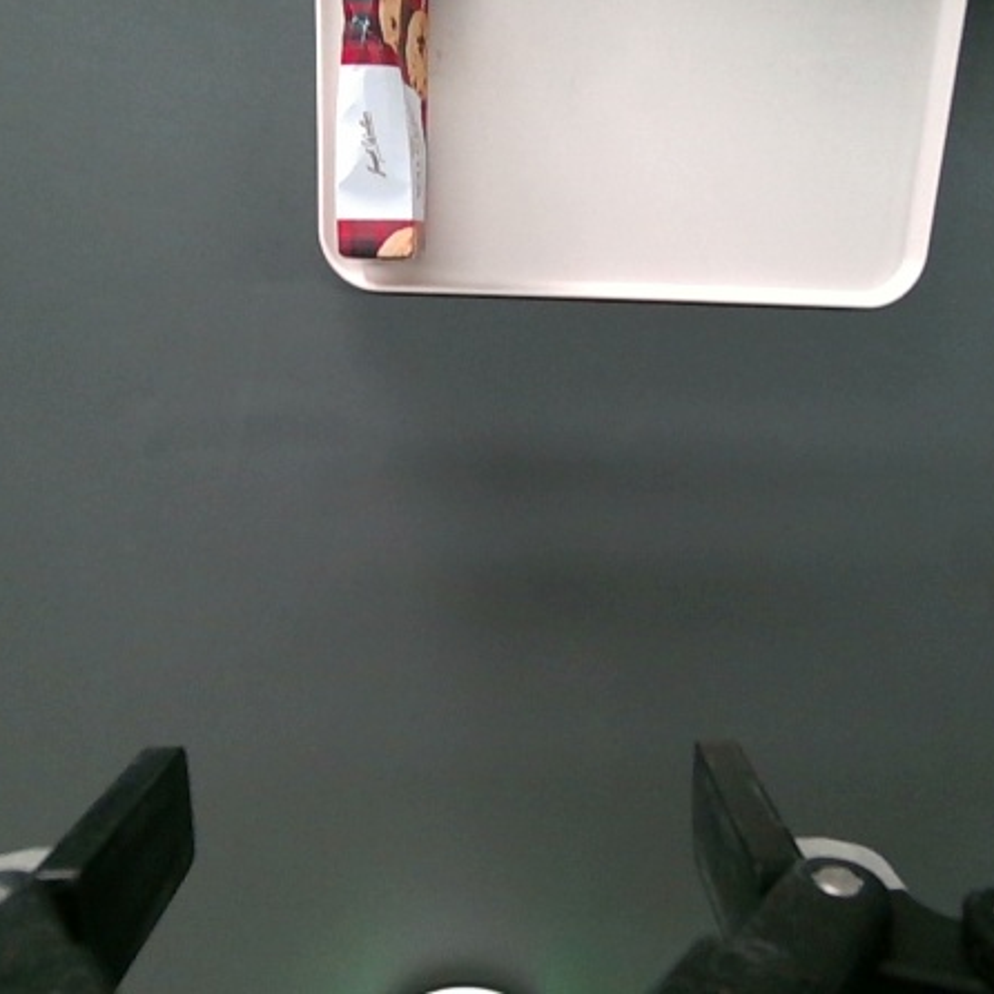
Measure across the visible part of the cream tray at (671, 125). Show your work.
Actual span: about 37.7 cm
Edge pixels: (317, 117), (948, 117)
Span in pixels = 948 - 317 = 631 px
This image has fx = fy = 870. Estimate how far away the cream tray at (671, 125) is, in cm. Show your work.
Depth = focal length * actual span / span in pixels = 870 * 37.7 / 631 = 52.0 cm
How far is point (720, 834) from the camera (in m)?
0.13
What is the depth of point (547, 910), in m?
0.66
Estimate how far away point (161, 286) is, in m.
0.51
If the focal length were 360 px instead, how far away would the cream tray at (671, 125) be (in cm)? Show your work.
Depth = focal length * actual span / span in pixels = 360 * 37.7 / 631 = 21.5 cm
